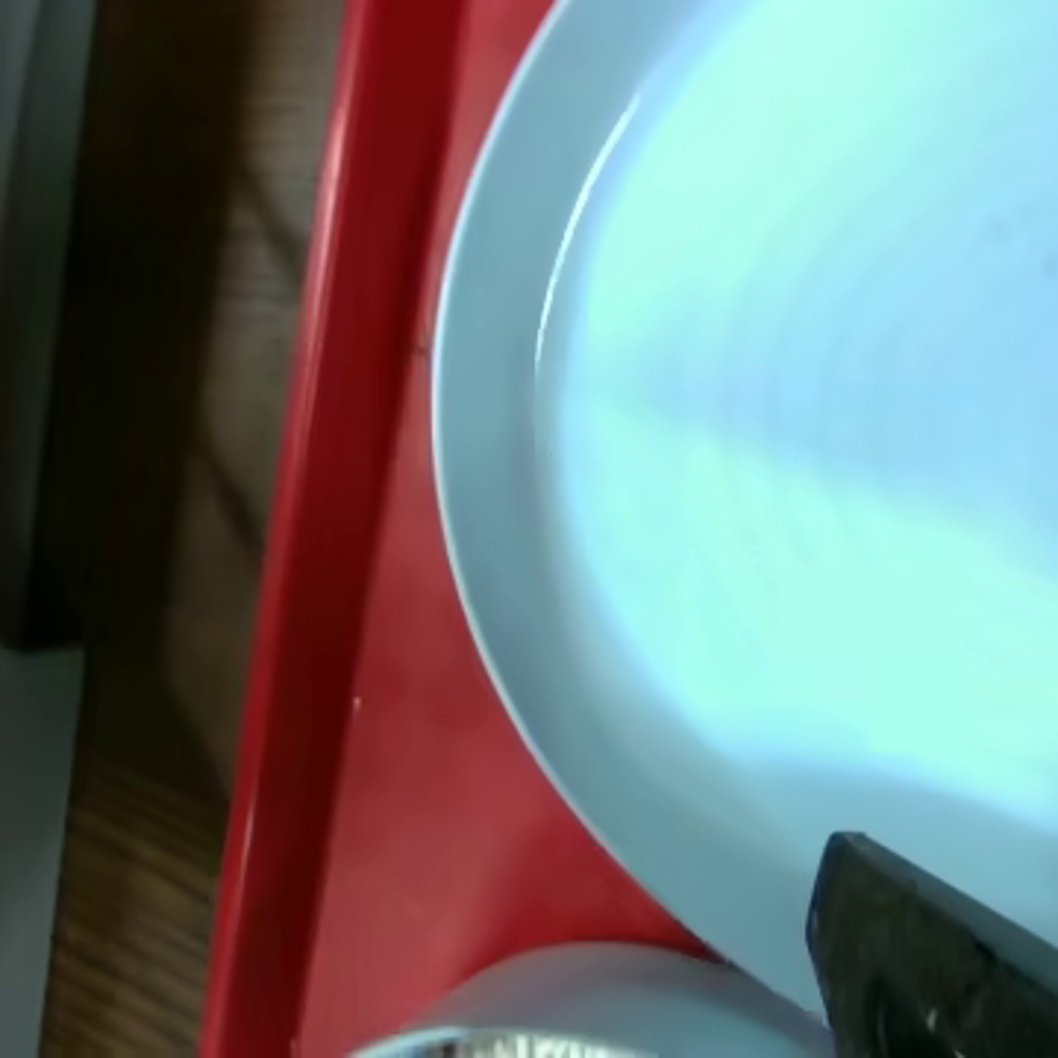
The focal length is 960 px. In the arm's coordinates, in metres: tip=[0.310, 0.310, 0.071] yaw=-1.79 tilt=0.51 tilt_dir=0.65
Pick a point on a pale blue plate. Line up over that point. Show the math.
Pale blue plate: at (933, 412)
Going straight down, the gripper lands at: (547, 705)
Gap right in the picture ≈ 0.052 m
Gap up in the picture ≈ 0.046 m
Picture right, in the arm's axes = (cos(yaw), sin(yaw)) = (cos(-1.79), sin(-1.79)) = (-0.217, -0.976)
Picture up, in the arm's axes = (-sin(yaw), cos(yaw)) = (0.976, -0.217)
Move = gap right * picture right + gap up * picture up = 0.052 * (-0.217, -0.976) + 0.046 * (0.976, -0.217) = (0.034, -0.061) m
New position = tip + move = (0.310, 0.310) + (0.034, -0.061) = (0.344, 0.249) m
Length of the move = sqrt(0.034^2 + (-0.061)^2) = 0.070 m
Lined up to begin with (within 0.02 m)? 0.070 >= 0.02, so no
